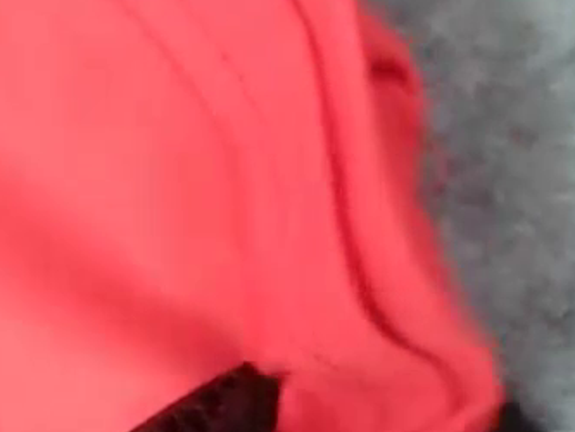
How far away from the viewer does the spot at <520, 222> sit?
Options: 104 mm | 424 mm | 854 mm | 210 mm
Answer: 104 mm
How far away from the viewer does the spot at <301, 427> sit?
Options: 34 mm | 119 mm | 18 mm | 64 mm
Answer: 119 mm
How far away from the viewer does the spot at <334, 420> sit?
Options: 202 mm | 117 mm | 68 mm | 39 mm
Answer: 117 mm
How far away from the viewer does the spot at <47, 422> sit?
Options: 278 mm | 586 mm | 132 mm
Answer: 132 mm
